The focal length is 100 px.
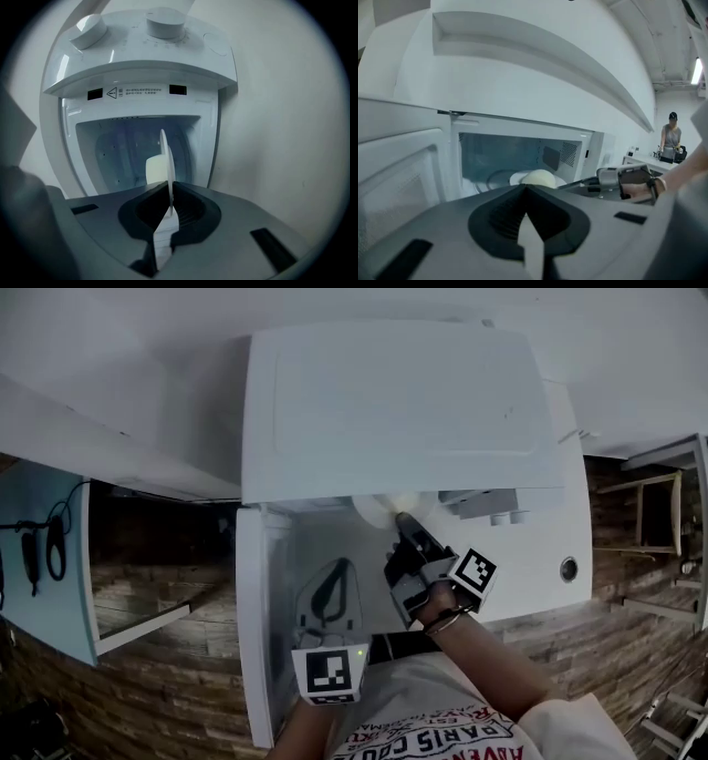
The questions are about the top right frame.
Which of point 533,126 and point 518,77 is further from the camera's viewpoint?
point 518,77

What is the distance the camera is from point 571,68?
0.596 metres

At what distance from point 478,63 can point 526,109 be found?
34.4 cm

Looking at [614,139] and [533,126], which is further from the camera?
[614,139]

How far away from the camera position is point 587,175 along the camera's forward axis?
0.269 meters

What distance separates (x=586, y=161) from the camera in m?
0.273

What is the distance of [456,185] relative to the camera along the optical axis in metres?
0.148

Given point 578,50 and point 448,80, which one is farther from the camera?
point 578,50

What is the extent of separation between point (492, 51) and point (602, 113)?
976 mm

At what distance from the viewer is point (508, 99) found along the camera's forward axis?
47.3 cm

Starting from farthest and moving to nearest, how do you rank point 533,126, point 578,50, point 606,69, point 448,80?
point 606,69 → point 578,50 → point 448,80 → point 533,126

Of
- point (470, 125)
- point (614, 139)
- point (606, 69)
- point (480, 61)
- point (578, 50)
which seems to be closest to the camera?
point (470, 125)

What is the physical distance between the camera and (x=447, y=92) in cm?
34.5

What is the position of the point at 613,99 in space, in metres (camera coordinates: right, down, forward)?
(0.883, -0.430, 0.883)

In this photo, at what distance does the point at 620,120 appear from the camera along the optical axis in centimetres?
101.0

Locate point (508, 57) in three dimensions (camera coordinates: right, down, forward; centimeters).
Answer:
(-12.8, -44.1, 42.6)

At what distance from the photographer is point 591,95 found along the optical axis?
0.718 m

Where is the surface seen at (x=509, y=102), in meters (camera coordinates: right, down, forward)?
(-0.118, -0.188, 0.478)

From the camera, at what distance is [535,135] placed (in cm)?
19.3

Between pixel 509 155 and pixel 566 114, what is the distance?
45.4cm

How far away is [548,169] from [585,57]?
696 millimetres

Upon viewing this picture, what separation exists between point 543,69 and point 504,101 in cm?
31.6

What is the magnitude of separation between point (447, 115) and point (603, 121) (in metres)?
1.082
